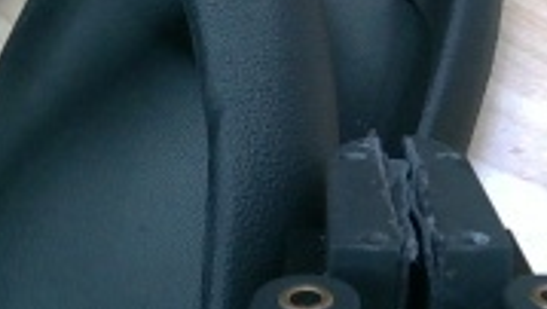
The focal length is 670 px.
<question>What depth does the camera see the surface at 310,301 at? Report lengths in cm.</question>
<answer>7.3 cm.</answer>
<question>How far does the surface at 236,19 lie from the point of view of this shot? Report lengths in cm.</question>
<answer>9.5 cm.</answer>
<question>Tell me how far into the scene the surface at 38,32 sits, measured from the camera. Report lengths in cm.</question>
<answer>18.0 cm.</answer>
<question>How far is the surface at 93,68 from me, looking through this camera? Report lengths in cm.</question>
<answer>16.8 cm.</answer>
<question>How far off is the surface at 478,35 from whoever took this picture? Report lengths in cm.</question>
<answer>14.5 cm.</answer>
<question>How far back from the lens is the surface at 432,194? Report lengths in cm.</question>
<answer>8.3 cm.</answer>
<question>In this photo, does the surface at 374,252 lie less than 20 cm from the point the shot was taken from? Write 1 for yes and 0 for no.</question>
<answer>1</answer>
